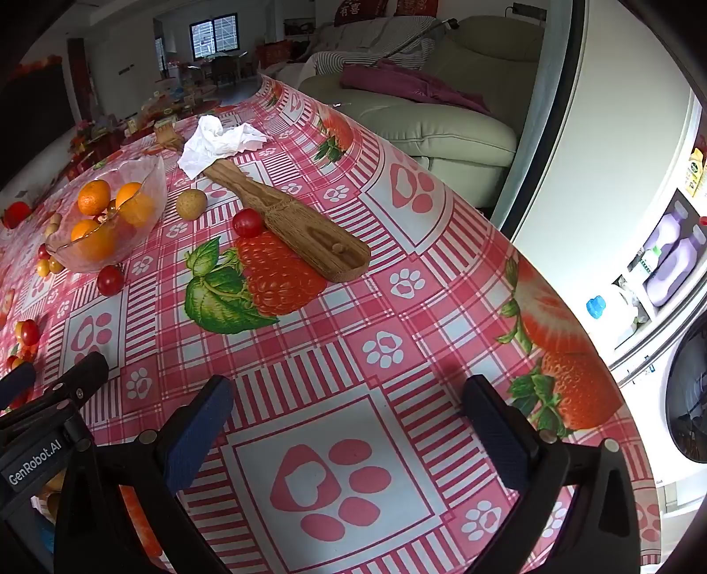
### i need the depth for the wooden paddle seen at 305,232
Measure in cm.
15.8

### Tell me how far into the scene the crumpled tissue seen at 212,139 sits, measured from the camera. Measure in cm.
21.3

### Please identify which of the spot at 303,164 and the spot at 400,105 is nearest the camera.
spot at 303,164

### how far is it the wooden paddle seen at 305,232 to the crumpled tissue seen at 212,139
Measure in cm.
17.2

### How far is the spot at 343,243 from where the picture was taken? Measure in cm.
15.3

